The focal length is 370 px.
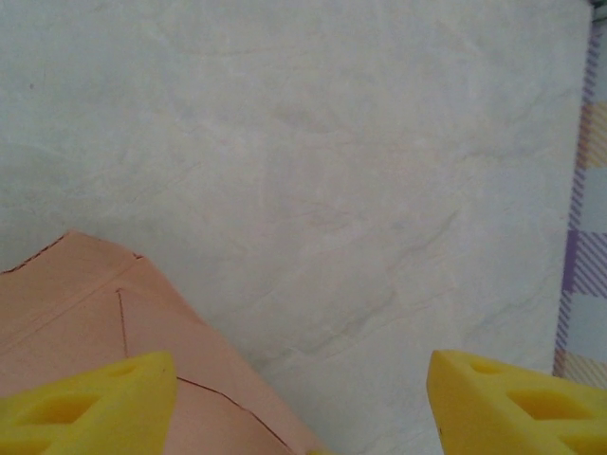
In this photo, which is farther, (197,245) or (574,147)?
(574,147)

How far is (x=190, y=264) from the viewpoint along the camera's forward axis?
0.666ft

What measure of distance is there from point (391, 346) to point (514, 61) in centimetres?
29.8

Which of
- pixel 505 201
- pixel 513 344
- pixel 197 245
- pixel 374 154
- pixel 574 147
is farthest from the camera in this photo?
pixel 574 147

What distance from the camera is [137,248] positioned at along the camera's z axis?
187 mm

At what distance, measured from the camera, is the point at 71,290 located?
0.172m

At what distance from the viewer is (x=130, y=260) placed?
0.185 m

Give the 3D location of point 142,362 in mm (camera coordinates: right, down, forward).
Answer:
(-34, 29, 81)

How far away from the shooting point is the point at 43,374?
0.547 ft

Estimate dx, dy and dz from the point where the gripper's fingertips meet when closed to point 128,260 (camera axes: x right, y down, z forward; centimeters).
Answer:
(-8.5, -1.9, 9.2)

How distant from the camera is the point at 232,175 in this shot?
0.693 ft

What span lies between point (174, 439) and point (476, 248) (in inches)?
11.78

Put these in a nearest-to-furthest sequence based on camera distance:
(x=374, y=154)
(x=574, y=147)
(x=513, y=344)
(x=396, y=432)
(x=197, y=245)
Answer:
(x=197, y=245) → (x=374, y=154) → (x=396, y=432) → (x=513, y=344) → (x=574, y=147)

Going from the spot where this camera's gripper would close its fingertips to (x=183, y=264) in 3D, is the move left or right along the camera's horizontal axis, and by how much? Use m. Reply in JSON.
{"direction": "left", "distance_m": 0.063}

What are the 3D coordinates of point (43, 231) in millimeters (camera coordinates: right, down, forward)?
(-114, 1, 164)

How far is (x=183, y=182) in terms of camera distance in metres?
0.197

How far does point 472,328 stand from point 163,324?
0.301 m

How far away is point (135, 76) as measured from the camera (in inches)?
7.02

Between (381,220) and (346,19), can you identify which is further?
(381,220)

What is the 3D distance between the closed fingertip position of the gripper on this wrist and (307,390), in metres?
0.182

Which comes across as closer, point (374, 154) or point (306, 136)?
point (306, 136)

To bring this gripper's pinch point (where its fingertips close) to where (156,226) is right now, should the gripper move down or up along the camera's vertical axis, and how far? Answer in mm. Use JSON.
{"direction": "up", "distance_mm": 37}

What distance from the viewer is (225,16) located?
0.199 metres

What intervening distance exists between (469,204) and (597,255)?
28.7cm

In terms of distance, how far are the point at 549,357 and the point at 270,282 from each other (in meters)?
0.439

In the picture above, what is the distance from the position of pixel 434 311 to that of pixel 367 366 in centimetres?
8.6

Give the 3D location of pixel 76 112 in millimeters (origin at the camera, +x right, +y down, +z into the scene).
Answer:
(-100, -53, 166)
